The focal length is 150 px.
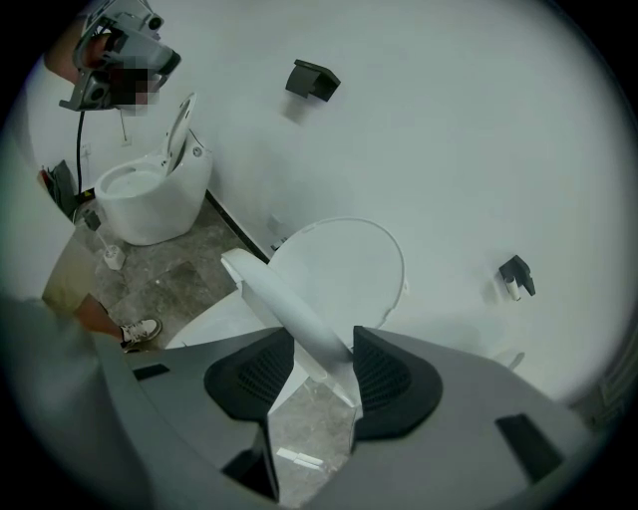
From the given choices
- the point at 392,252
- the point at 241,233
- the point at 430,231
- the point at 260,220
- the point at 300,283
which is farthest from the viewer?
the point at 241,233

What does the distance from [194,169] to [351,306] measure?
92.0 cm

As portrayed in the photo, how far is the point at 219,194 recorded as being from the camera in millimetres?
1004

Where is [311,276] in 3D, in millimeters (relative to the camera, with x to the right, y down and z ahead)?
(-26, 67, 423)

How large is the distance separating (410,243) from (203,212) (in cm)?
141.4

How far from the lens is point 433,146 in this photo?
14.73 inches

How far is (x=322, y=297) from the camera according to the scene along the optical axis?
0.427 metres

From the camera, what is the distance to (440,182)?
41.4 centimetres

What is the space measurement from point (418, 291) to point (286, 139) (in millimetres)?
939

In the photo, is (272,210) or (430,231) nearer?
(430,231)

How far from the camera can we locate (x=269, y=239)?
93.1 centimetres

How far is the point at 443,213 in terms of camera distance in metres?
0.451

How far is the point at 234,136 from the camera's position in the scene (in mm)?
715

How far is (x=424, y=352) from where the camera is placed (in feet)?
0.202

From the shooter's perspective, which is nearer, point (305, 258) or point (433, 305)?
point (305, 258)

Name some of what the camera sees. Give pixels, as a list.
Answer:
- seat (290, 304)

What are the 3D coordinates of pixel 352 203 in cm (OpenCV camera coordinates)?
(13.3, -20.5, 60.1)

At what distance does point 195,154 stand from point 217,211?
25.06 inches
